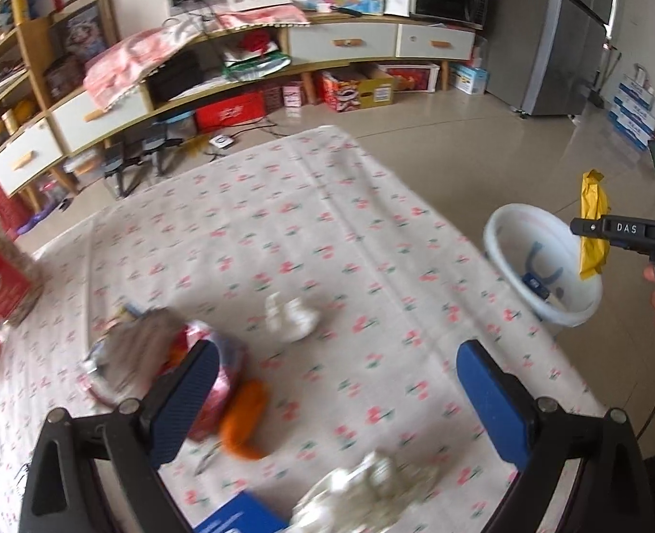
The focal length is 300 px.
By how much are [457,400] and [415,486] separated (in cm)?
8.1

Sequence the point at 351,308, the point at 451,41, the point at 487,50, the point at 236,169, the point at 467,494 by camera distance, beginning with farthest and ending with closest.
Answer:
the point at 487,50 > the point at 451,41 > the point at 236,169 > the point at 351,308 > the point at 467,494

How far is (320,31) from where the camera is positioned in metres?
0.849

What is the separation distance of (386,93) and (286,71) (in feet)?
1.454

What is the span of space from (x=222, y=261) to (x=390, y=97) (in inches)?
46.24

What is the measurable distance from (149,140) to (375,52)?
0.965 meters

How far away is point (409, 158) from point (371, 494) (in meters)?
0.946

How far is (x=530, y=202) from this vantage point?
2.605ft

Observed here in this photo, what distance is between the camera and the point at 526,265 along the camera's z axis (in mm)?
406

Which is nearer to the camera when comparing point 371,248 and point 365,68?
point 371,248

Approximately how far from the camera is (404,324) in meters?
0.237

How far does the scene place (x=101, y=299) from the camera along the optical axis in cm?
25.2

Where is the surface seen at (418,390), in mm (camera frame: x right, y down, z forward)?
(69, 95, 204)

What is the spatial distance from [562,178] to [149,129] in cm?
164.9

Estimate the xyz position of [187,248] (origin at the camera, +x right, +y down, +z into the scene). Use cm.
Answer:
(-14.9, -1.9, 28.9)

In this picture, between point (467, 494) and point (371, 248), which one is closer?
point (467, 494)

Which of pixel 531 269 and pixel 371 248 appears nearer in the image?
pixel 371 248

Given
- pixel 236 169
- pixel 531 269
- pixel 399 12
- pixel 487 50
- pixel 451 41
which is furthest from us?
pixel 487 50

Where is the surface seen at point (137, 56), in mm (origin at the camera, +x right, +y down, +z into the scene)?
(-650, -700, 650)

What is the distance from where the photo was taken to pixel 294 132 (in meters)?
1.006

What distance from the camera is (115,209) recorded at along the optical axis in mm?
329

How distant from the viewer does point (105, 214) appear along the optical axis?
32.4 cm

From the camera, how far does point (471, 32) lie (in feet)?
3.267
